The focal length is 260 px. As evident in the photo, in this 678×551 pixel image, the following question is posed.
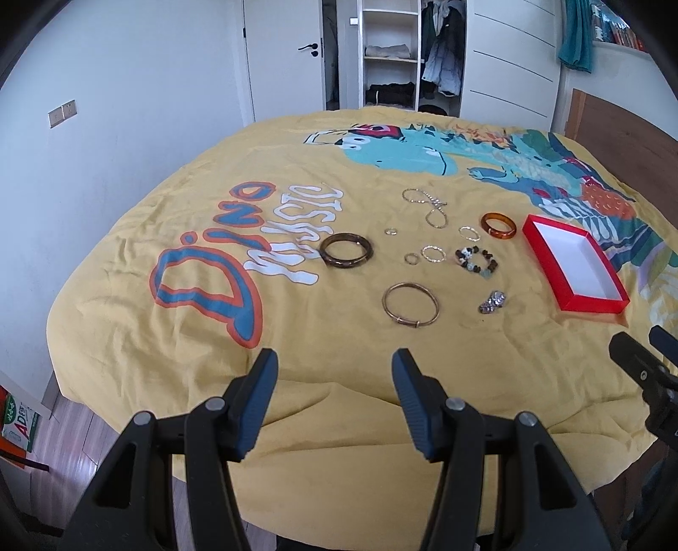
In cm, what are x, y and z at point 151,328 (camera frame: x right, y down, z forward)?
(-24.6, 5.7, 28.1)

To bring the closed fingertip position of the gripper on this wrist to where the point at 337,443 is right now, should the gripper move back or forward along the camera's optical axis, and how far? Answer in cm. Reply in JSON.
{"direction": "forward", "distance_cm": 5.5}

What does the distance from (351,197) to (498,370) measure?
39.4 cm

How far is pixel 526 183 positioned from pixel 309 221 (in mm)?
649

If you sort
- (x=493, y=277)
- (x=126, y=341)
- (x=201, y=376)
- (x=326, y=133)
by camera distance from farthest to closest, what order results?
(x=326, y=133)
(x=493, y=277)
(x=126, y=341)
(x=201, y=376)

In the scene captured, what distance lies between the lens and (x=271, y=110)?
187.1 cm

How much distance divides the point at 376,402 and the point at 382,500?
91 mm

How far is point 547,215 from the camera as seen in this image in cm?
45.6

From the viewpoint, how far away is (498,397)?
215 millimetres

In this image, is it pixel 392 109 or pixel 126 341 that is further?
pixel 392 109

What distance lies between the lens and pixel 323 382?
0.24 meters

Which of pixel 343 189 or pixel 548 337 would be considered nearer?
pixel 548 337

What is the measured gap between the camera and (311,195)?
489 millimetres

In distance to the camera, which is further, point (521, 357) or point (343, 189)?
point (343, 189)

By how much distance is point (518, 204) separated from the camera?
480 mm

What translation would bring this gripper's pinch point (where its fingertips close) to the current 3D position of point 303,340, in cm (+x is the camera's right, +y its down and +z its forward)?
(-3.4, 2.3, 13.9)

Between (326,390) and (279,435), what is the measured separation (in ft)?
0.19

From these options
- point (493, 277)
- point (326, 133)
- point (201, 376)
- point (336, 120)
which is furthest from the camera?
point (336, 120)

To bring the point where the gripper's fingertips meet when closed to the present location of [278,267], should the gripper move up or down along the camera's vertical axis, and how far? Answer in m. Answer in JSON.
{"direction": "up", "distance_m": 0.060}

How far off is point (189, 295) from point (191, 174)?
54.9cm

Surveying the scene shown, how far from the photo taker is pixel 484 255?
372 mm

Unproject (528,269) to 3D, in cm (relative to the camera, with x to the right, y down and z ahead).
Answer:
(31.9, -2.8, 34.4)

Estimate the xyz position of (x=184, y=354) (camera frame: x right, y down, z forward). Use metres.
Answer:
(-0.168, 0.076, 0.247)

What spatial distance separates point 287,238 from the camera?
1.262ft

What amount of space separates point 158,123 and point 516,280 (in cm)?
193.0

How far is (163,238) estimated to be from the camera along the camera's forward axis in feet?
1.37

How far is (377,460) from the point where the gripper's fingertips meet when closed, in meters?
0.12
